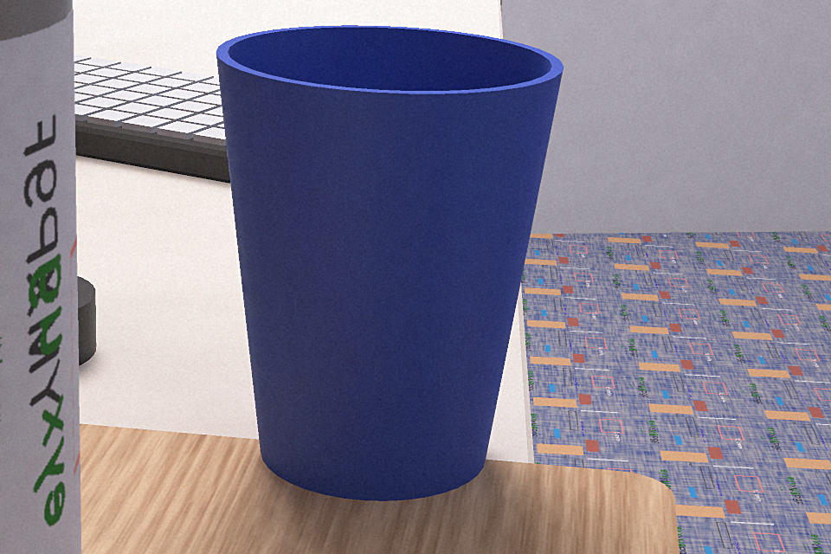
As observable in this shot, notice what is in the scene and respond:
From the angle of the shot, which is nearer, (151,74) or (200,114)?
(200,114)

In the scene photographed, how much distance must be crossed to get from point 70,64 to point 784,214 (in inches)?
155.96

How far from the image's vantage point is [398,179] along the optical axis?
16.27 inches

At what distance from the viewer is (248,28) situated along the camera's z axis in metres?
1.103

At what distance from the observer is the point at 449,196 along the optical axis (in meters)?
0.418

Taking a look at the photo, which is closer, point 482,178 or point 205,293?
point 482,178

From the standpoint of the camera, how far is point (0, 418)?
233 millimetres

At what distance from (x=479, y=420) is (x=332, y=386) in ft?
0.144

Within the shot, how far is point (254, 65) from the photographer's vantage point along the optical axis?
0.466 m

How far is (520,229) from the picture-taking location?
17.39 inches

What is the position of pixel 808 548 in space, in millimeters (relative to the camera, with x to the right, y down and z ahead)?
(576, 398, 2523)

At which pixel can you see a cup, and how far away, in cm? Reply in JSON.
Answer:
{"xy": [382, 243], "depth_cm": 42.0}

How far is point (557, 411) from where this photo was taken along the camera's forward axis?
2975 mm

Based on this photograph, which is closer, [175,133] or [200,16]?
[175,133]

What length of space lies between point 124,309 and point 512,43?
0.613 feet

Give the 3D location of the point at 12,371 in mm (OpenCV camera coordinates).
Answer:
(-55, 13, 233)

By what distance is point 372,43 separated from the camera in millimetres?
487

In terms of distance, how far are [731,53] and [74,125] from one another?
3.802 metres
